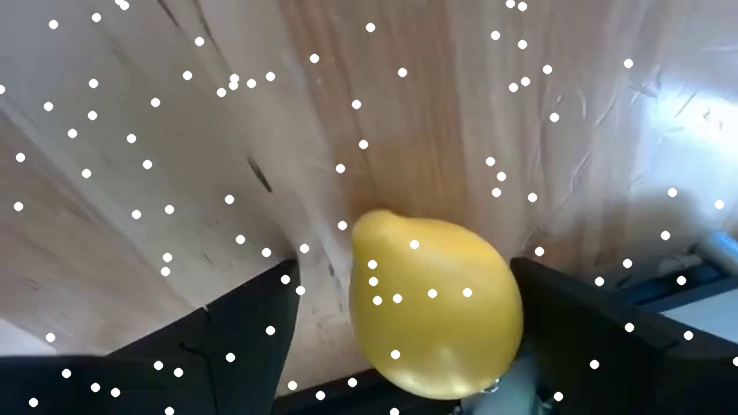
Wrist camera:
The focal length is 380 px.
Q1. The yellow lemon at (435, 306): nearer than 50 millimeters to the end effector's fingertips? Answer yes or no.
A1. Yes

